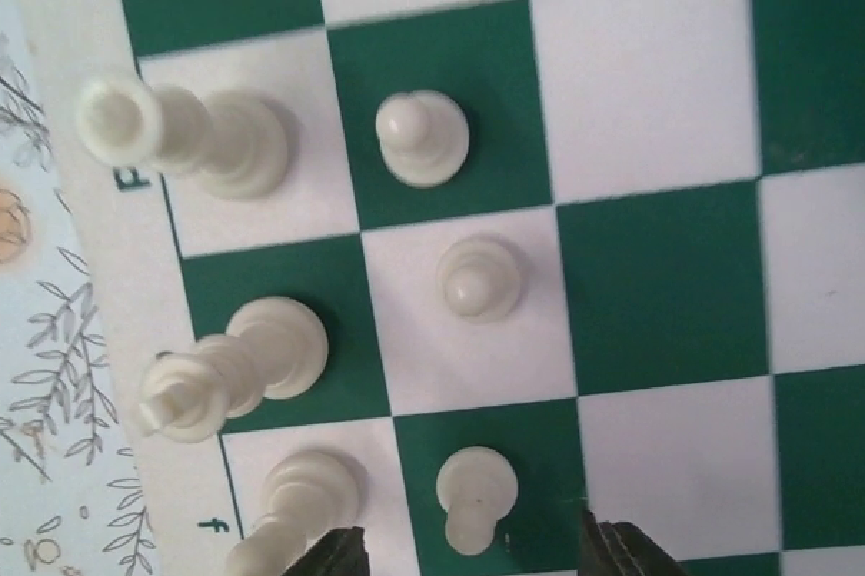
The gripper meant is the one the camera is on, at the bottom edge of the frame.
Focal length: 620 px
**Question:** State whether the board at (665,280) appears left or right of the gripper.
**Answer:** right

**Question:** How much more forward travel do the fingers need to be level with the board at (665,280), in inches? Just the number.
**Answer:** 1.5

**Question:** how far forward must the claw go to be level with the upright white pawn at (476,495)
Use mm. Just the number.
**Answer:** 20

